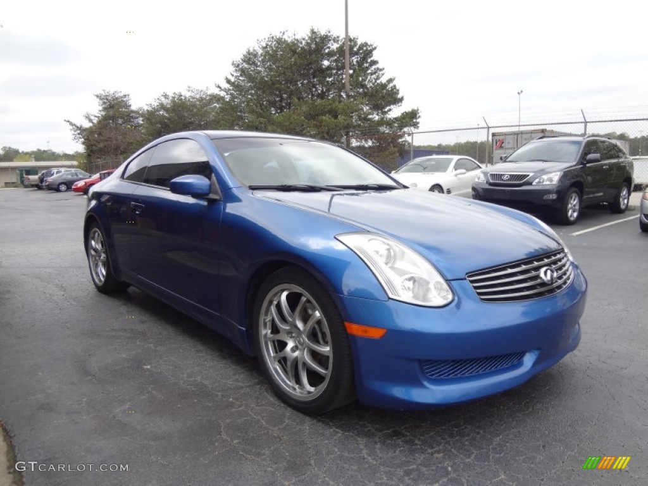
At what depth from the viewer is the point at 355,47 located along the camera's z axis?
34.6m

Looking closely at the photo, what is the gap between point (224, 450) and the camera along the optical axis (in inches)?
91.9

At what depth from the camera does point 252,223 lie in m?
2.86

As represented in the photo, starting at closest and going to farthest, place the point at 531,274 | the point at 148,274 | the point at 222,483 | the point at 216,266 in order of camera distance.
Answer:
1. the point at 222,483
2. the point at 531,274
3. the point at 216,266
4. the point at 148,274

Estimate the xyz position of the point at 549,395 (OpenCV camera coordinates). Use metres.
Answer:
(1.19, 0.80, 2.80)

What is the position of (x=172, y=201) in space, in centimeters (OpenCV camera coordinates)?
(-103, -28, 362)

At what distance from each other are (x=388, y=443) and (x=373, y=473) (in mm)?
242

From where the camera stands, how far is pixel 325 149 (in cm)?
418

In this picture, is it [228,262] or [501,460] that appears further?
[228,262]

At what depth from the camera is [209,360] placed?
338cm

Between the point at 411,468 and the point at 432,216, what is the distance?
1.33 metres

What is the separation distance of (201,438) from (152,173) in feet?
7.87

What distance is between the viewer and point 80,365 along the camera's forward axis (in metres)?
3.29

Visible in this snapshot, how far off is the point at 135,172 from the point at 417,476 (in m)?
3.42

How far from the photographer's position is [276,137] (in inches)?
158

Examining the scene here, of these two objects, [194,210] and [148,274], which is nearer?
[194,210]

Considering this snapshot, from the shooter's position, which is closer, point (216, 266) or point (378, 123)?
point (216, 266)

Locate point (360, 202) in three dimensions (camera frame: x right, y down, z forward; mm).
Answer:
(212, -238, 3100)

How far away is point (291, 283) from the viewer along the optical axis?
2584 millimetres

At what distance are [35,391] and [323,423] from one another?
163cm

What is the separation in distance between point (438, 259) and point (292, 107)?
1174 inches

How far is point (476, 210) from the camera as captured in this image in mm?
3283

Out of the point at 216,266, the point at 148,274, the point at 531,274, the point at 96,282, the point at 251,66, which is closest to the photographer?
the point at 531,274
